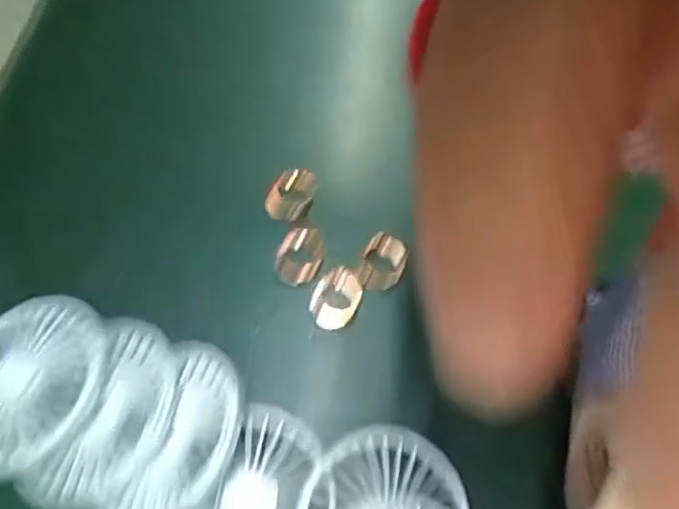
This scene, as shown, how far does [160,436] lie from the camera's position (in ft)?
0.972

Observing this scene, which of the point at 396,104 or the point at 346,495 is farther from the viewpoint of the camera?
the point at 396,104

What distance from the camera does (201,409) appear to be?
0.299m

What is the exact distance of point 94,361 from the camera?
30.8cm

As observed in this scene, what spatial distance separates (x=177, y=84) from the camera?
0.875 meters

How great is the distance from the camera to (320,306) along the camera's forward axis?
0.350 meters

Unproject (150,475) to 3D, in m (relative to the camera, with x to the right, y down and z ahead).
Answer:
(-0.090, 0.106, 0.287)

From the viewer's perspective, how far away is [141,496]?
0.283 m

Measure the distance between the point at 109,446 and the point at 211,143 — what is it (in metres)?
0.739

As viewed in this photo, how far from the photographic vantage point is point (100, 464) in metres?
0.289

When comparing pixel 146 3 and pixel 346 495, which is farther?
pixel 146 3

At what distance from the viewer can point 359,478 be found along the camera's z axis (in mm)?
295

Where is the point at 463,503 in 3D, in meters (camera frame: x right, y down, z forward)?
(0.063, 0.126, 0.305)

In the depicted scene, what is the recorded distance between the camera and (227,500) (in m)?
0.291

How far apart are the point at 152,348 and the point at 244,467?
78mm

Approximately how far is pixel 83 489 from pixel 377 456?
0.461 ft

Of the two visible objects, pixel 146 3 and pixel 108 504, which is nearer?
pixel 108 504

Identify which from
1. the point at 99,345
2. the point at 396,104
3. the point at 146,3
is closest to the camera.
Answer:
the point at 99,345

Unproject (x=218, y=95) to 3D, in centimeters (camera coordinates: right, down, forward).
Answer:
(-18.2, -23.9, 90.1)

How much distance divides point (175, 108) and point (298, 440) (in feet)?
2.387

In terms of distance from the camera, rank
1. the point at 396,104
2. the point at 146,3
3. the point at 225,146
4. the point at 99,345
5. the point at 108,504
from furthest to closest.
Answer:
the point at 225,146, the point at 396,104, the point at 146,3, the point at 99,345, the point at 108,504

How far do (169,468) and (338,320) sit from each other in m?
0.119

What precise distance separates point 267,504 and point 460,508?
9.7cm
